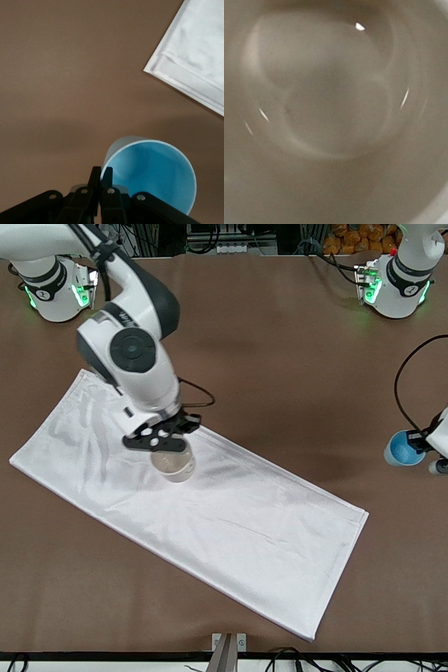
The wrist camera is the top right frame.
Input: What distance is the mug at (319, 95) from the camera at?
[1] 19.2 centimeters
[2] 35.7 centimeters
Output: 1
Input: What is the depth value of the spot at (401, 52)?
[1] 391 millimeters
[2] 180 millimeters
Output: 2
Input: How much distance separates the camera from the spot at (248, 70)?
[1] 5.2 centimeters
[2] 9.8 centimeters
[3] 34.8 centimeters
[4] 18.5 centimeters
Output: 4
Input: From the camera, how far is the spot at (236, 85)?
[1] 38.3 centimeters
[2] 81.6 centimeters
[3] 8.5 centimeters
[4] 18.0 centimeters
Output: 4
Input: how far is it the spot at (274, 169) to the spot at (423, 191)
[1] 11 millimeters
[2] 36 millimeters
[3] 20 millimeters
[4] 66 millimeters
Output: 4
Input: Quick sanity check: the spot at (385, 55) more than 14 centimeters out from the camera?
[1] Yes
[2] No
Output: 1
